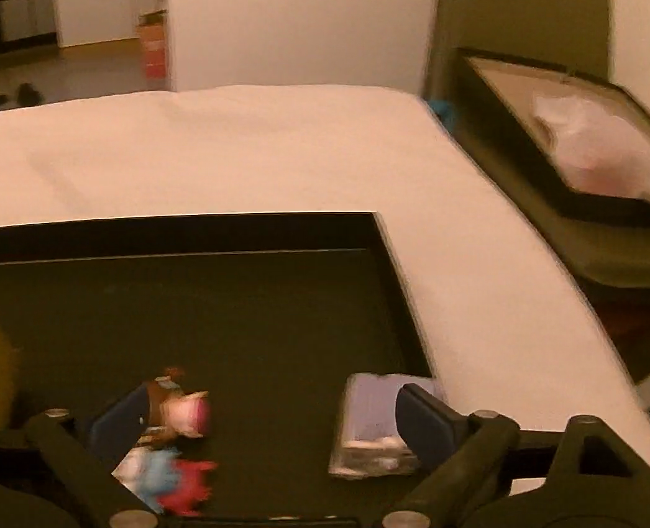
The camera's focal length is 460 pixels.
Which one is deeper in the image, the point at (603, 256) or the black tray at (196, 303)?
A) the black tray at (196, 303)
B) the point at (603, 256)
B) the point at (603, 256)
How far apart, point to point, are the black tray at (196, 303) and the point at (603, 256)?
A) 39.2 cm
B) 18.4 cm
A) 39.2 cm
distance from camera to the point at (179, 433)?
A) 20.2 cm
B) 43.5 cm
A) 20.2 cm
What's the camera's distance to the point at (535, 83)?
A) 63.8 cm
B) 31.7 cm
A) 63.8 cm
The point at (16, 342) and the point at (462, 259): which is further from the camera?
A) the point at (16, 342)
B) the point at (462, 259)
B) the point at (462, 259)
Depth estimate for the point at (378, 486), please.
A) 52.4 cm
B) 13.4 cm
C) 33.3 cm
D) 21.1 cm
D) 21.1 cm
Along the viewing direction, how far away is the point at (234, 354)?
A) 25.9 cm
B) 12.4 cm
A) 25.9 cm
